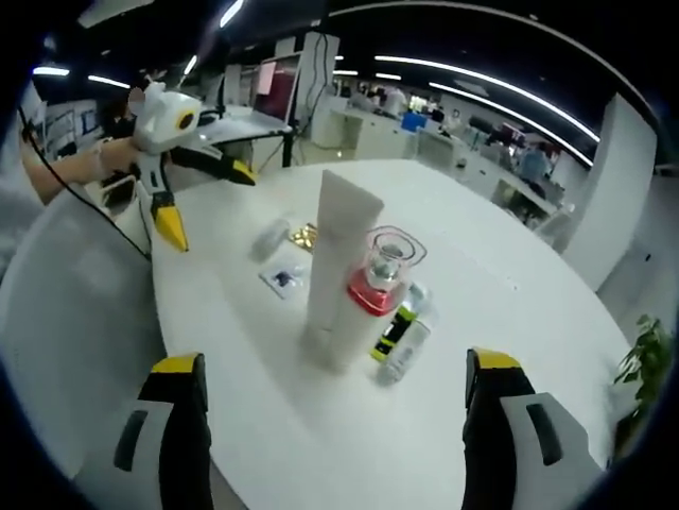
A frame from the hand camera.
The green label at <396, 328> from the gold sachet at <308, 236>, distance? (in m) Answer: 0.225
what is distance between the small white bottle at <271, 239> and the red collar at <371, 303>
(in m) Answer: 0.242
What's the distance between the tall white tube at <337, 266> and the point at <328, 345>? (in m) Answer: 0.112
